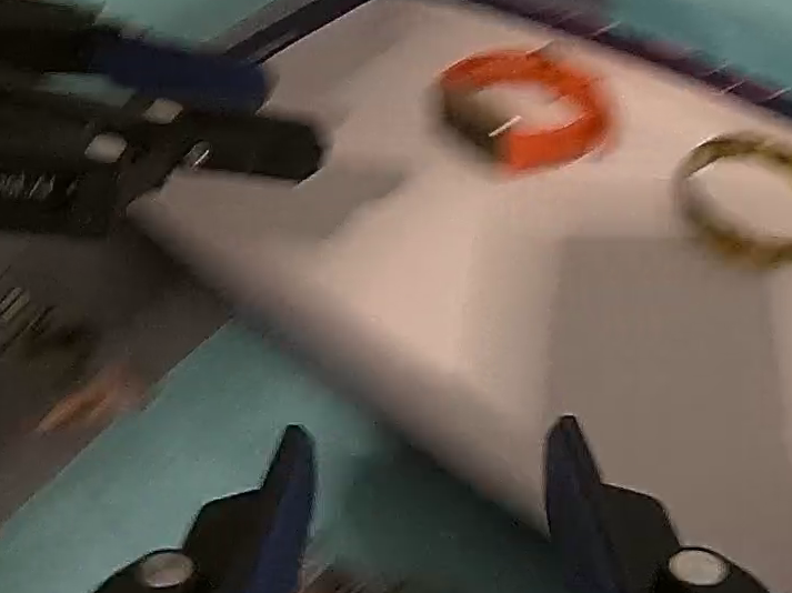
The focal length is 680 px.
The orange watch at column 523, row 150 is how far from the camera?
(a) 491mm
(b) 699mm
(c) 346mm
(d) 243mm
d

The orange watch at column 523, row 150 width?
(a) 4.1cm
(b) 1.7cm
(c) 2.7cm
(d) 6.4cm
d

